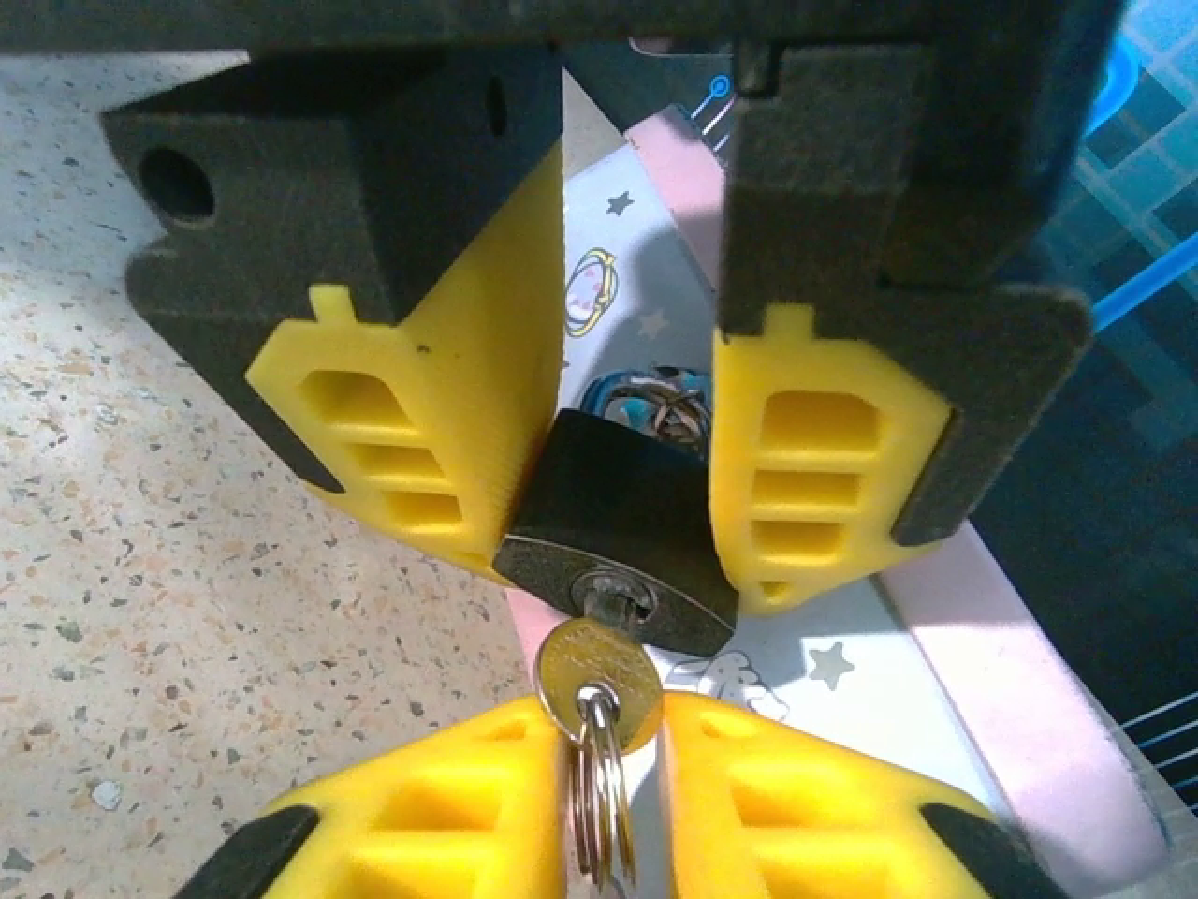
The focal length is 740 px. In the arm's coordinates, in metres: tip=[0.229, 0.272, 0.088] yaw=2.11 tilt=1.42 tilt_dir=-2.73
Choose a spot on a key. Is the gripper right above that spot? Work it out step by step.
Key: at (599, 684)
Where the gripper would land: (612, 729)
Gap right in the image ≈ -0.009 m
Gap up in the image ≈ -0.002 m
Image right, in the arm's axes = (cos(yaw), sin(yaw)) = (cos(2.11), sin(2.11)) = (-0.513, 0.858)
Image up, in the arm's axes = (-sin(yaw), cos(yaw)) = (-0.858, -0.513)
Move = gap right × image right + gap up × image up = -0.009 × (-0.513, 0.858) + (-0.002) × (-0.858, -0.513) = (0.006, -0.007) m
Goal = tip + move = (0.229, 0.272) + (0.006, -0.007) = (0.235, 0.265) m
Distance to move = √(0.006² + (-0.007)²) = 0.009 m
Lined up (within 0.02 m)? 0.009 < 0.02, so yes
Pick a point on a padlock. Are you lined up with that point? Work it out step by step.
Padlock: at (618, 515)
Where the gripper would land: (612, 729)
Gap right in the image ≈ -0.013 m
Gap up in the image ≈ 0.018 m
Image right, in the arm's axes = (cos(yaw), sin(yaw)) = (cos(2.11), sin(2.11)) = (-0.513, 0.858)
Image up, in the arm's axes = (-sin(yaw), cos(yaw)) = (-0.858, -0.513)
Move = gap right × image right + gap up × image up = -0.013 × (-0.513, 0.858) + 0.018 × (-0.858, -0.513) = (-0.009, -0.020) m
Goal = tip + move = (0.229, 0.272) + (-0.009, -0.020) = (0.220, 0.252) m
Distance to move = √((-0.009)² + (-0.020)²) = 0.022 m
Lined up (within 0.02 m)? 0.022 ≥ 0.02, so no
